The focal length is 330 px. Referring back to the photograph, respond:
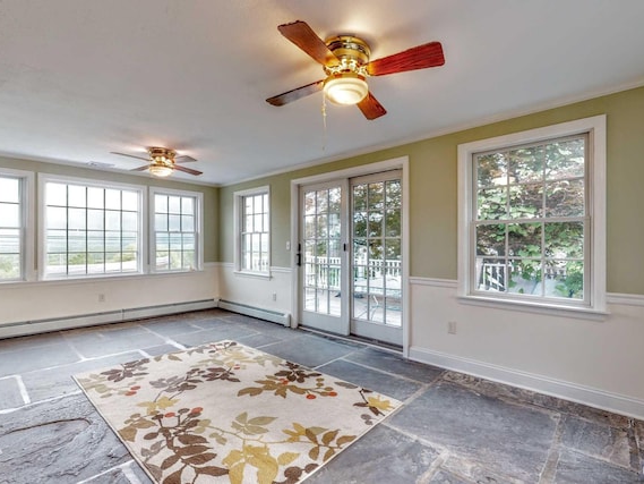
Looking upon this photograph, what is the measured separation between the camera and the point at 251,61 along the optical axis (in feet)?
7.13

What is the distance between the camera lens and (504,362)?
9.89 feet

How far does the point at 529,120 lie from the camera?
9.47 feet

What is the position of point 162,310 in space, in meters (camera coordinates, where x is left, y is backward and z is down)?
(2.77, -5.83, 1.18)

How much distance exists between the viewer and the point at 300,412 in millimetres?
2502

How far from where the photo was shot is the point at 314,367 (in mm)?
3402

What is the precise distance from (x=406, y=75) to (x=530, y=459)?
259 centimetres

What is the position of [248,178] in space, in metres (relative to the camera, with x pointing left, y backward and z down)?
(1.29, -5.87, -1.12)

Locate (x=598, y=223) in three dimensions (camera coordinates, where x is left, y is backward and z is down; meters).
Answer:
(-2.17, -2.54, -0.14)

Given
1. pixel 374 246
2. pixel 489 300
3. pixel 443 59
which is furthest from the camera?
pixel 374 246

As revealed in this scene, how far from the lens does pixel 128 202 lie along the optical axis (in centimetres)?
560

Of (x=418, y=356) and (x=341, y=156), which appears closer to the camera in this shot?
(x=418, y=356)

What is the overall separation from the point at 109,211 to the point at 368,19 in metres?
5.22

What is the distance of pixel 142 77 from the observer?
240cm

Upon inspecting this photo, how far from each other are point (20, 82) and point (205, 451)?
9.52 feet

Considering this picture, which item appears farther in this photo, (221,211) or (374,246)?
(221,211)

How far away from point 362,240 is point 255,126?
6.31 ft

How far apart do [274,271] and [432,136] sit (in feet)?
10.5

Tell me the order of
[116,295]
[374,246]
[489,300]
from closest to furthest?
[489,300], [374,246], [116,295]

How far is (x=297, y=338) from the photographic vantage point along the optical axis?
14.7 feet

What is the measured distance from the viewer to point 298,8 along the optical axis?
1683 millimetres

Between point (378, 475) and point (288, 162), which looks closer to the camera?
point (378, 475)

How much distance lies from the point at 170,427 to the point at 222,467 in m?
0.63
